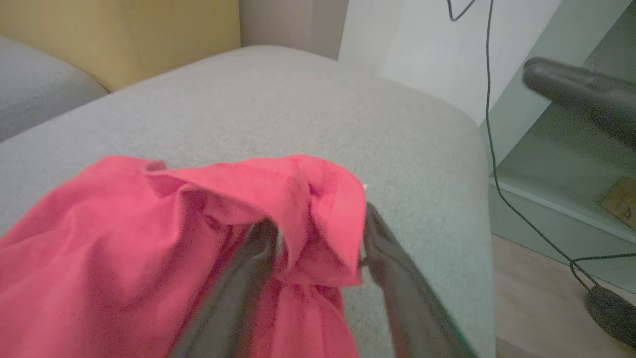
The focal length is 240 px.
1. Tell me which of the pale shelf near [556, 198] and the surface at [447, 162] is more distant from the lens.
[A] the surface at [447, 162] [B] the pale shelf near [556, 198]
B
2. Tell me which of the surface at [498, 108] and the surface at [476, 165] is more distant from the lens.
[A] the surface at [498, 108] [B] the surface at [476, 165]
A
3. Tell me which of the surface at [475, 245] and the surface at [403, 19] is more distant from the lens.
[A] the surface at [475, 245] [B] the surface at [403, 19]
B
